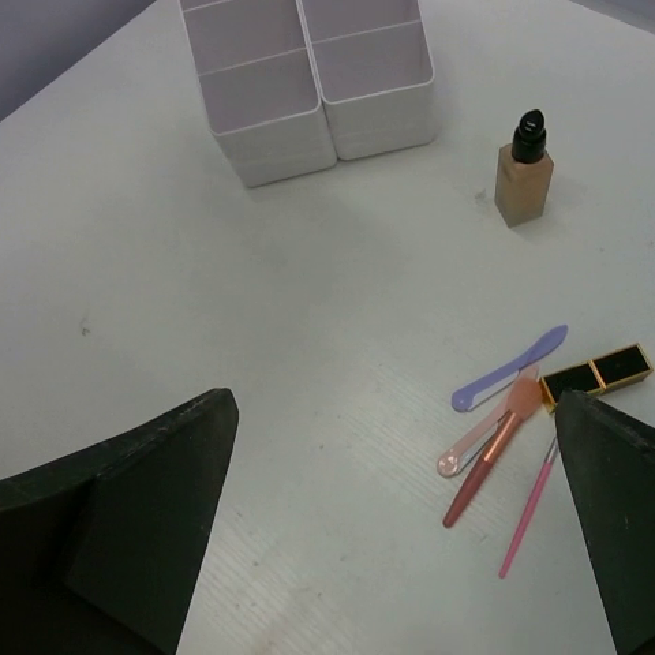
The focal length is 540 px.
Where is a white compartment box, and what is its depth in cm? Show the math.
Location: (258, 82)
Edges: (203, 96), (312, 70)
Apparent size = sqrt((312 - 203)^2 + (96 - 70)^2) = 112 px
True size ≈ 9.2 cm
Distance = focal length * true size / apparent size = 540 * 9.2 / 112 = 44.4 cm
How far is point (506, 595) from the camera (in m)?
0.337
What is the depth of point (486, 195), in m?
0.463
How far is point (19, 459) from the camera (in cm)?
41.0
